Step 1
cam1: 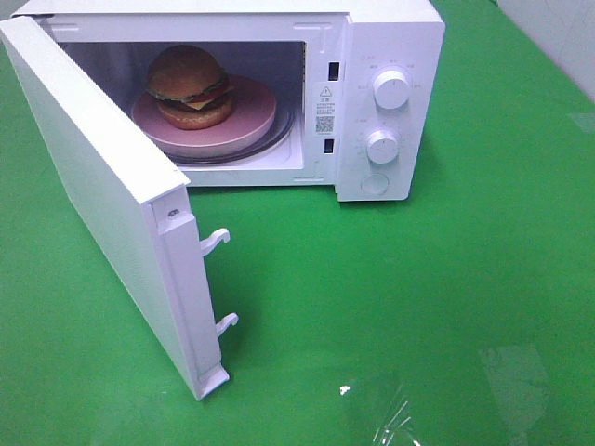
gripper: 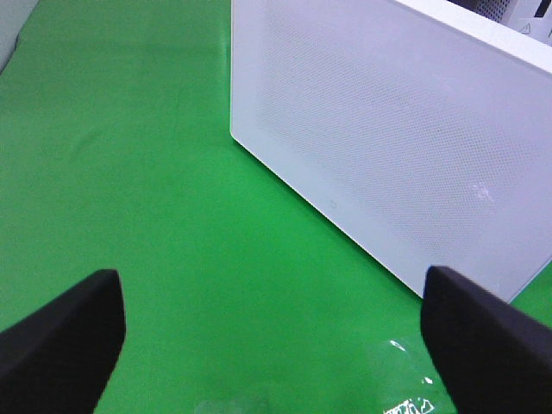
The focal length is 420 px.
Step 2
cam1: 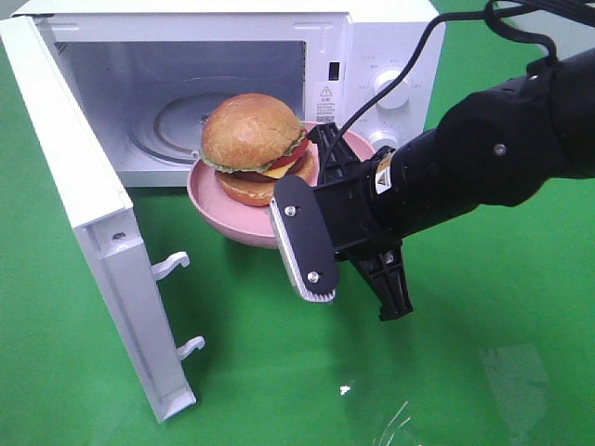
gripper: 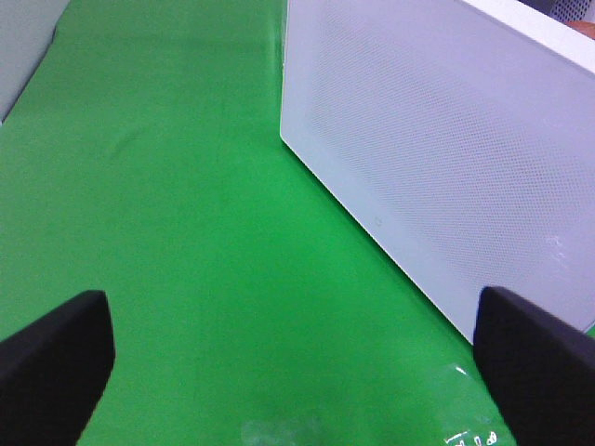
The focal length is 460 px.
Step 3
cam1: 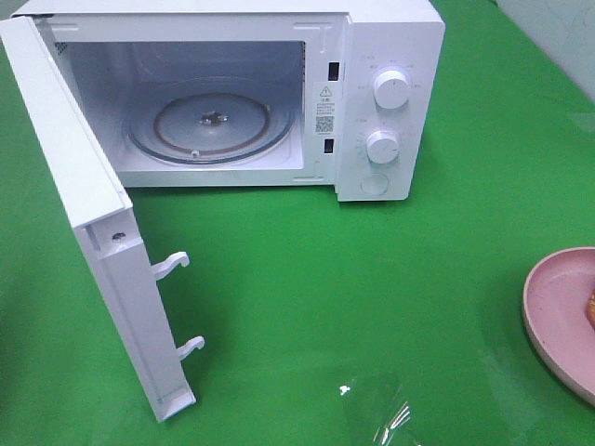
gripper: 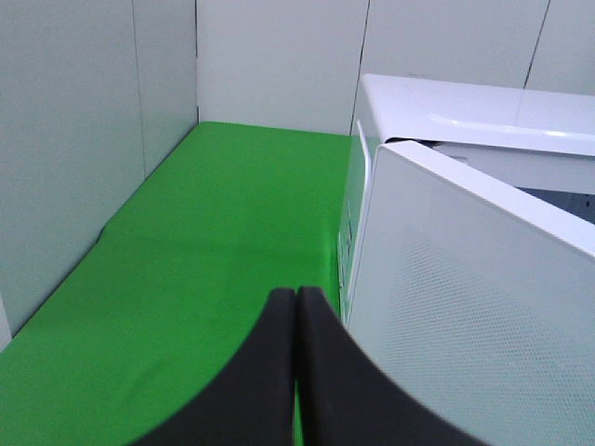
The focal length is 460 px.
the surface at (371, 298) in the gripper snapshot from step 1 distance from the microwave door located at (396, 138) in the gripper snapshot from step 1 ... 16.7 centimeters
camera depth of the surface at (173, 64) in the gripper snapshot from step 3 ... 86.8 centimeters
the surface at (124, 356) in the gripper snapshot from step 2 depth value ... 37.9 centimeters
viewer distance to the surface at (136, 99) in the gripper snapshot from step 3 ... 72.2 centimeters
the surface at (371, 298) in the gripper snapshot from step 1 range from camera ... 41.1 centimeters
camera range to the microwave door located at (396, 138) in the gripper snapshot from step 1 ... 32.9 centimeters
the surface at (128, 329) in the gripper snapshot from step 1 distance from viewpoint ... 38.0 centimeters
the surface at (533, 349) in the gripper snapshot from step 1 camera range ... 7.7 centimeters
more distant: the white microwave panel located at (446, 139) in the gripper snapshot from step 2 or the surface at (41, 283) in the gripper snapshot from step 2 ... the surface at (41, 283) in the gripper snapshot from step 2
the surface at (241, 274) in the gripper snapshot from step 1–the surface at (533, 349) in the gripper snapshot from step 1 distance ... 35.9 centimeters
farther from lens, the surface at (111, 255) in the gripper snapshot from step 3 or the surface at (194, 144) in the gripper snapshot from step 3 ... the surface at (194, 144) in the gripper snapshot from step 3
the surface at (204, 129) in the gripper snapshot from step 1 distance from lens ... 57.2 centimeters
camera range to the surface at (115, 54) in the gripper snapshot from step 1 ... 69.2 centimeters
